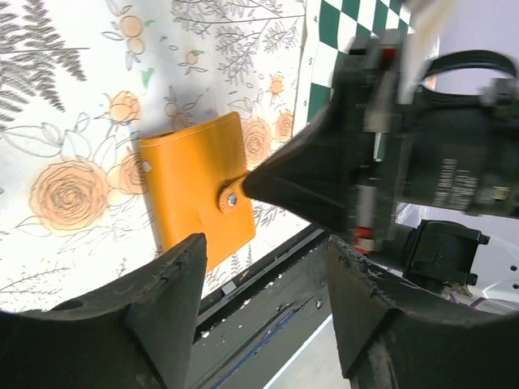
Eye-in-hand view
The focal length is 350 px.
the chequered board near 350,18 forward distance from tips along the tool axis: 29 centimetres
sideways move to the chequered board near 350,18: right by 9 centimetres
